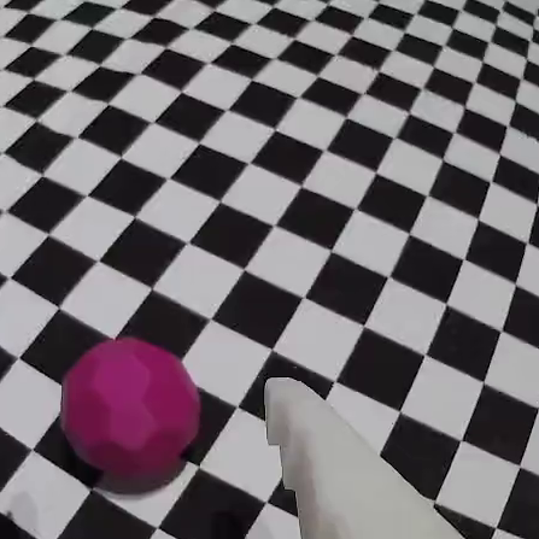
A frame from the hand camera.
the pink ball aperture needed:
0.03 m
